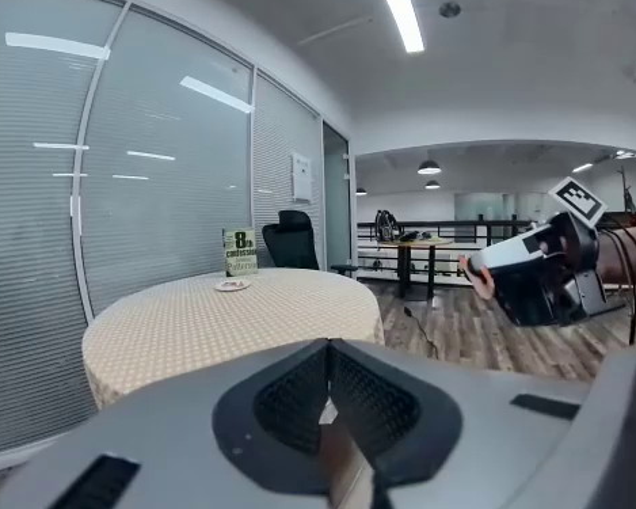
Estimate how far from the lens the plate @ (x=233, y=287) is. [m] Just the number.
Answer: 0.85
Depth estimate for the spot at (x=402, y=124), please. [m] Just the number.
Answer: 2.65
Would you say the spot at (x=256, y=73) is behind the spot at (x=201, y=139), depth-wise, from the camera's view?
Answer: yes
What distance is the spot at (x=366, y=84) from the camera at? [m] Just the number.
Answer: 2.73
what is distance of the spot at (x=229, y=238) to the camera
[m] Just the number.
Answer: 1.02
